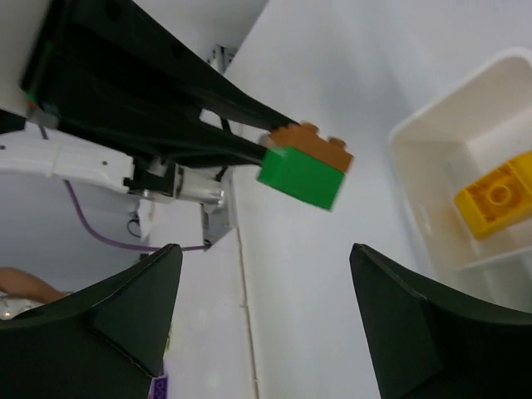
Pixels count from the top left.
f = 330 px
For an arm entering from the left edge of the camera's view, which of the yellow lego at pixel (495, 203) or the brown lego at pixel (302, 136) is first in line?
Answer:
the brown lego
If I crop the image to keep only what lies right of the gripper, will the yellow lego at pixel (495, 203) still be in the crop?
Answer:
yes
